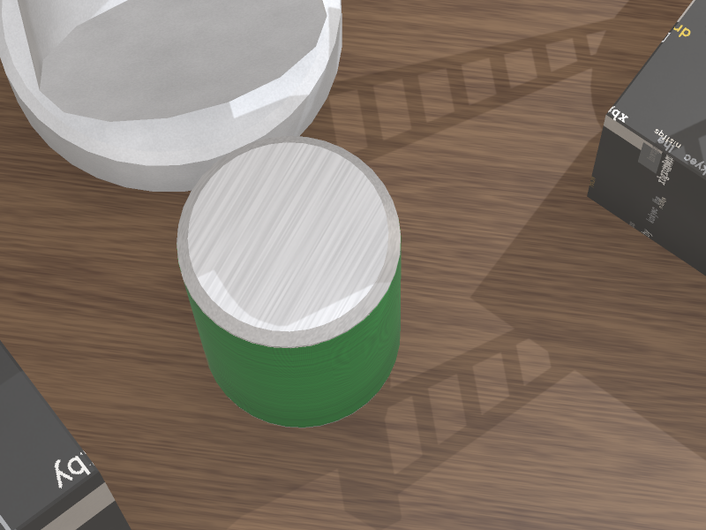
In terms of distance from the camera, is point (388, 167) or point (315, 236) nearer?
point (315, 236)

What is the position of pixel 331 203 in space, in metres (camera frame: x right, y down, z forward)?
(-0.007, -0.020, 0.705)

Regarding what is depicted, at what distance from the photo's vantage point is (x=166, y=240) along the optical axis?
2.686 ft

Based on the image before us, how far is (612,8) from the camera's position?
847mm

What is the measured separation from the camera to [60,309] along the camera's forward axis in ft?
2.659

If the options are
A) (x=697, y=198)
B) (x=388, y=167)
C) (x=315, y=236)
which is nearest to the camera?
(x=315, y=236)

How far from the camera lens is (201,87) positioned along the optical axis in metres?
0.763

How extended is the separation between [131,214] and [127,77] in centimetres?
9.5

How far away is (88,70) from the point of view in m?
0.727

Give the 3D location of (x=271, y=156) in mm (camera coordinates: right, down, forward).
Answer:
(-27, -36, 711)

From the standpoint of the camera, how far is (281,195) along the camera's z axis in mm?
706

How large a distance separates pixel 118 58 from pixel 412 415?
0.577ft

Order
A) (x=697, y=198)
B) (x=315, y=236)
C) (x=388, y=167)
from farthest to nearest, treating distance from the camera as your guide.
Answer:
(x=388, y=167) > (x=697, y=198) > (x=315, y=236)

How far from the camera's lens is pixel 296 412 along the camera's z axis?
769mm

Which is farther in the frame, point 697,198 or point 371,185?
point 697,198

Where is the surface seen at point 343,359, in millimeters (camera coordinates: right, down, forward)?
(-3, 32, 721)

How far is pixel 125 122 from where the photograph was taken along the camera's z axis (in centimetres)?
79.7

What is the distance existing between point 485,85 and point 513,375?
119 mm

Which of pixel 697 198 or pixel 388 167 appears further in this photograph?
pixel 388 167

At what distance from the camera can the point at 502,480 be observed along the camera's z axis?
0.785 metres

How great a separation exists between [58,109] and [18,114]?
0.142ft

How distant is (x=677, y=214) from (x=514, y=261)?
0.069 metres

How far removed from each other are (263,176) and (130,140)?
10.3 cm
